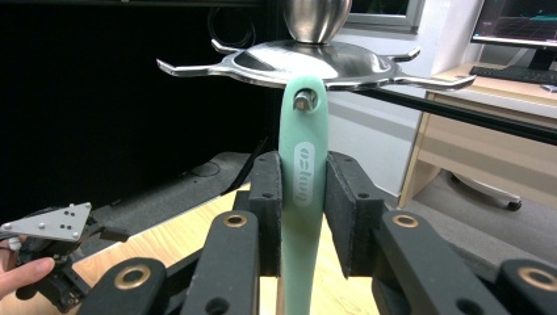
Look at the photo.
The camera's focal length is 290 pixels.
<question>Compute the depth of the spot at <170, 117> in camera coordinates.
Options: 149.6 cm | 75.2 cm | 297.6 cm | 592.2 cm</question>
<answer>149.6 cm</answer>
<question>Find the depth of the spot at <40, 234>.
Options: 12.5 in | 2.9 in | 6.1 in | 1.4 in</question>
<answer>12.5 in</answer>
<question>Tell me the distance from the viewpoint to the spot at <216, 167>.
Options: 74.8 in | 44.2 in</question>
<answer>74.8 in</answer>
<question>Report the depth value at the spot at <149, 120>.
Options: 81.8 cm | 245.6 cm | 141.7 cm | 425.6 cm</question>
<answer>141.7 cm</answer>
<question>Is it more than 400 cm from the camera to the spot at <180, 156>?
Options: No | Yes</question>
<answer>No</answer>
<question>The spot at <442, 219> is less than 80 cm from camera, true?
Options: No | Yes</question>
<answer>No</answer>
